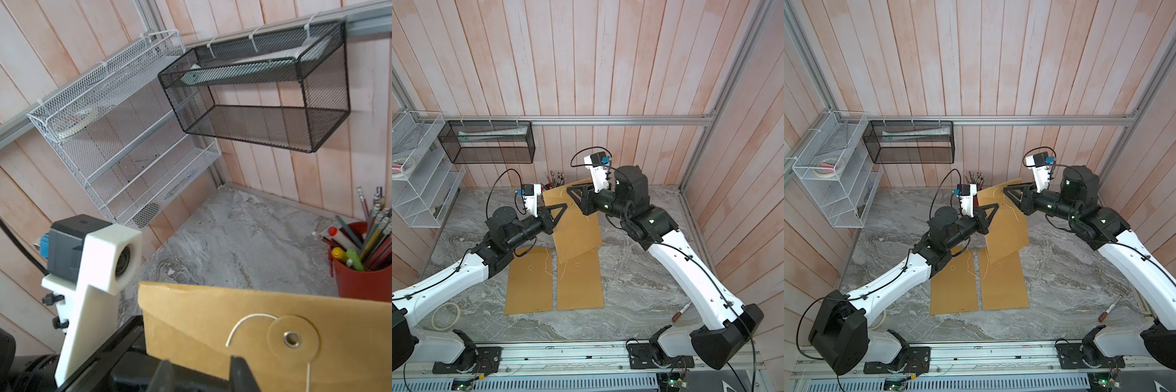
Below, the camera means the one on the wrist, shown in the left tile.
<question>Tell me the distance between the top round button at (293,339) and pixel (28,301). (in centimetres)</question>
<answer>~71.2 cm</answer>
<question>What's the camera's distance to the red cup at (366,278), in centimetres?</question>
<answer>~40.8 cm</answer>
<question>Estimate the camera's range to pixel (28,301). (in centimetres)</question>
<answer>~67.2 cm</answer>
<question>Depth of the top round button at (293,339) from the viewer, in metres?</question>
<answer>~0.133 m</answer>
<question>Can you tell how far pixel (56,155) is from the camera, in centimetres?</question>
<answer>~63.9 cm</answer>
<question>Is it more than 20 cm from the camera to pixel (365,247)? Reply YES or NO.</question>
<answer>YES</answer>
